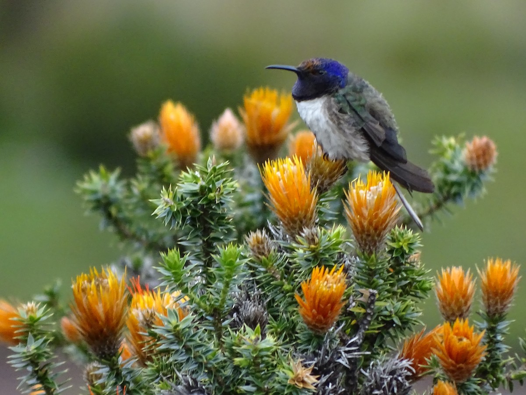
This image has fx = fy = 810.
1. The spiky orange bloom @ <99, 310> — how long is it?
4.9 cm.
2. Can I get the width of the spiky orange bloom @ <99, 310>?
2.9 cm.
